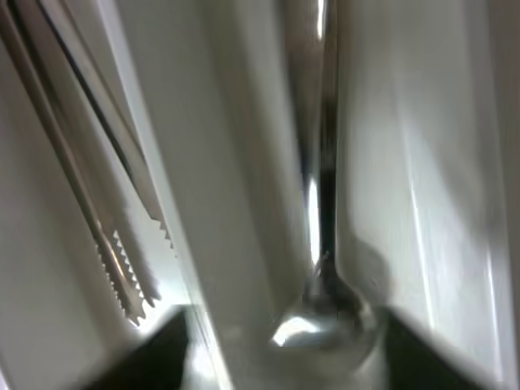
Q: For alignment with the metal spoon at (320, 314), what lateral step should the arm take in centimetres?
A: 1.8 centimetres right
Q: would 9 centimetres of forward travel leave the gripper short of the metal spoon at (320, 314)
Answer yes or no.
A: no
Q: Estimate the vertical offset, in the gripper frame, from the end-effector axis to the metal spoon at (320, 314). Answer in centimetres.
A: 5.0 centimetres down
